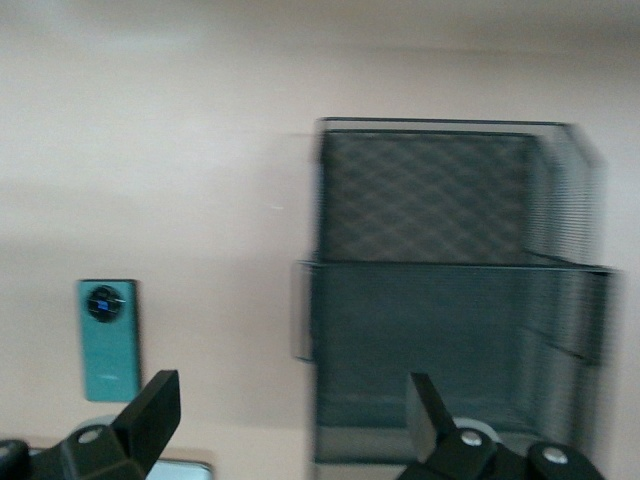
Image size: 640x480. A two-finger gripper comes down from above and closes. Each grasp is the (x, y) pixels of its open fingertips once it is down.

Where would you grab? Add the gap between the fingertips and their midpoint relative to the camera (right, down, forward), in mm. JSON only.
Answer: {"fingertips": [[292, 317], [331, 328]], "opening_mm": 38, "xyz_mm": [-10, 76, 364]}

